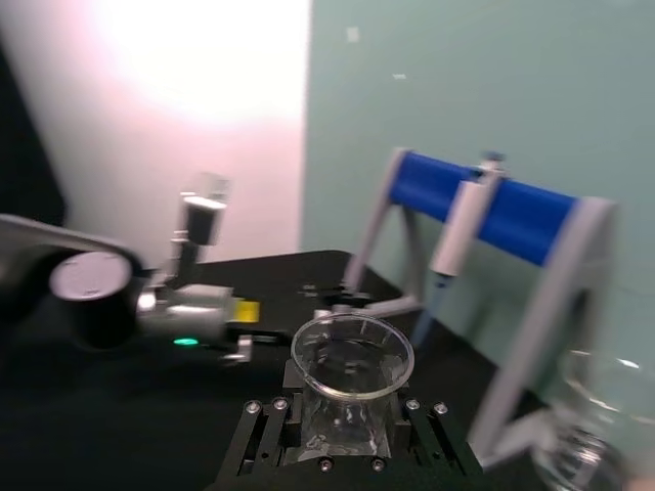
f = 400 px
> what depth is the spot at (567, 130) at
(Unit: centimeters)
44.3 centimeters
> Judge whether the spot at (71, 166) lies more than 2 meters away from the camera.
No
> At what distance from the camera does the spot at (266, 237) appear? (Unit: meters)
1.167 meters
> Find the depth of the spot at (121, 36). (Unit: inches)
33.3 inches
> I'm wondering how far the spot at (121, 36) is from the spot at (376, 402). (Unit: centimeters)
97.0 centimeters
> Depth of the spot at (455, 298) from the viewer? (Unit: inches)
24.8 inches
